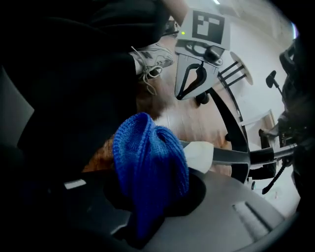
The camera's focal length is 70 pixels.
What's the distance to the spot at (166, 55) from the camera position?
0.202 m.
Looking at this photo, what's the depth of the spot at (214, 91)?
0.281 m.
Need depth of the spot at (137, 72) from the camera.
0.180 m.
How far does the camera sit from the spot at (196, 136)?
0.271 m.
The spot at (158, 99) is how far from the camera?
0.240 m.
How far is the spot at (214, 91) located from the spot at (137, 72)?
0.341 m.
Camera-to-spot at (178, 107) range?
0.273 m.
